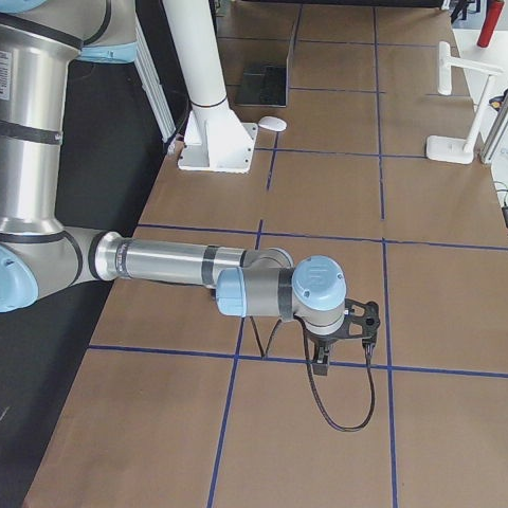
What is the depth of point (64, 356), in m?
1.10
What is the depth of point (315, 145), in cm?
150.2
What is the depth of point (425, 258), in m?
1.20
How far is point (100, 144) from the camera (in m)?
1.16
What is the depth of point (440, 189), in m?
1.37
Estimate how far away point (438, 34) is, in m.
1.99
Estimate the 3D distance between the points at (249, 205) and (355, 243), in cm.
38.1
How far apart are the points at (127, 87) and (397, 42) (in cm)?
131.8
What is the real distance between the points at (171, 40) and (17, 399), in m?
1.03
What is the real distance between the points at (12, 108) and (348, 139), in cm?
115.4
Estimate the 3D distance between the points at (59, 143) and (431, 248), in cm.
100.2
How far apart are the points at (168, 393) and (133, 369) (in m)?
0.12
